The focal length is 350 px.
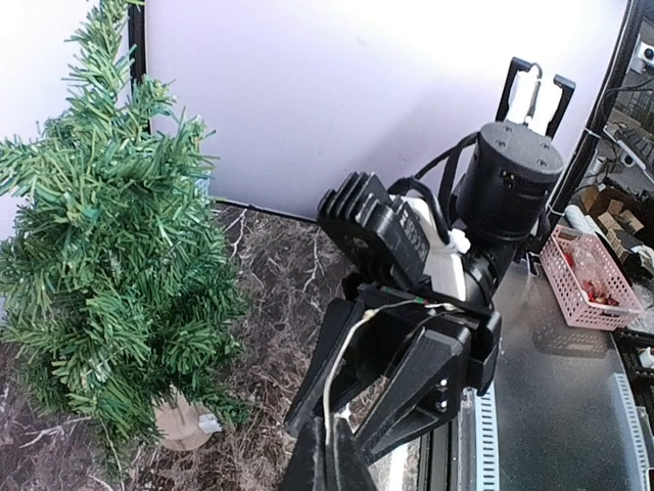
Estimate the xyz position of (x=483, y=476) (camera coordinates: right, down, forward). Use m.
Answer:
(0.232, 0.321, 0.382)

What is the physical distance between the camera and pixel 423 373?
0.484 ft

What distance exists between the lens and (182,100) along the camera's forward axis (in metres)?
0.735

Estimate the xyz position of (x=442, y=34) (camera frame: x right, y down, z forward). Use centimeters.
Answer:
(23.1, -39.3, 54.0)

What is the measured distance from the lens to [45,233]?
0.540 ft

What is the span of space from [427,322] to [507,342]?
1.723 ft

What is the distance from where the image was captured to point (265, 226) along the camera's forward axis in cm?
74.6

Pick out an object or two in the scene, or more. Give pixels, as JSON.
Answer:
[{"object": "thin silvery wire", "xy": [331, 380]}]

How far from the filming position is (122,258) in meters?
0.197

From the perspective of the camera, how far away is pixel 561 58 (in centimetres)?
49.8

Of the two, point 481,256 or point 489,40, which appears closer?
point 481,256

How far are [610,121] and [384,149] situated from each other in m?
0.521

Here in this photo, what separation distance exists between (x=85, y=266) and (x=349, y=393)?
176 mm

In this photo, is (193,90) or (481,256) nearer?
(481,256)

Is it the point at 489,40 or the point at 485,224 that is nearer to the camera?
the point at 485,224

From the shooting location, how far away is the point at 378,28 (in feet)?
1.840

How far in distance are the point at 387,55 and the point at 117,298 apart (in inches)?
24.37

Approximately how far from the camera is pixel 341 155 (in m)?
0.746
